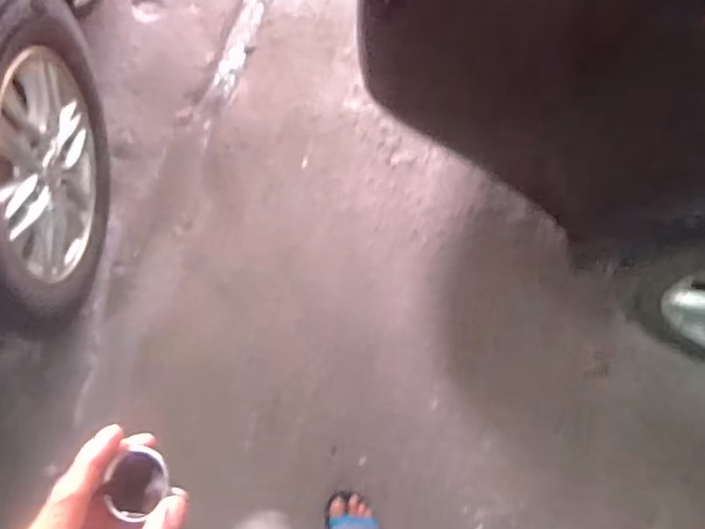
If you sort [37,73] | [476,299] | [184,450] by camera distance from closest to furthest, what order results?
[37,73], [184,450], [476,299]

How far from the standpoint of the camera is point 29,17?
1.118m

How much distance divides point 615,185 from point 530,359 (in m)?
0.422

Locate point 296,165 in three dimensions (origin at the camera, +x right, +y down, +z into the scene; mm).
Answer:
(-144, -245, 1638)

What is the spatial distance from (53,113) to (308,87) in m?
0.662

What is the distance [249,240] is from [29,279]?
0.571m

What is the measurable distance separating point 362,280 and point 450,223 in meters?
0.258

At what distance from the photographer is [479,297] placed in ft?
4.940

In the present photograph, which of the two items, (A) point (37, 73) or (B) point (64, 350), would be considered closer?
(A) point (37, 73)

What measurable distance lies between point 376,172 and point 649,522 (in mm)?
1031

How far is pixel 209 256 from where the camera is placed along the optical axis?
1545 mm

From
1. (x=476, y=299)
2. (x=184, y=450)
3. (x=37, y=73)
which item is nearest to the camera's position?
(x=37, y=73)

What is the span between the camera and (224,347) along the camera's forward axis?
144.4 cm

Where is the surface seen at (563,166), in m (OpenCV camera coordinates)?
(0.448, -0.202, 1.408)

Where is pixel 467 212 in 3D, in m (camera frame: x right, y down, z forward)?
(0.276, -0.118, 1.571)

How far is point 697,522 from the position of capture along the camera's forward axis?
137.7cm

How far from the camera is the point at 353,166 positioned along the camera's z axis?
1.612 meters

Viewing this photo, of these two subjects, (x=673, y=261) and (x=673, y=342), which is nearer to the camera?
(x=673, y=261)

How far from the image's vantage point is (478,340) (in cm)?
147.0

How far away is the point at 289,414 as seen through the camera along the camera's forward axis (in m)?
1.407

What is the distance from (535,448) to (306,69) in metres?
1.104

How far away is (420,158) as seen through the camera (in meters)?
1.609
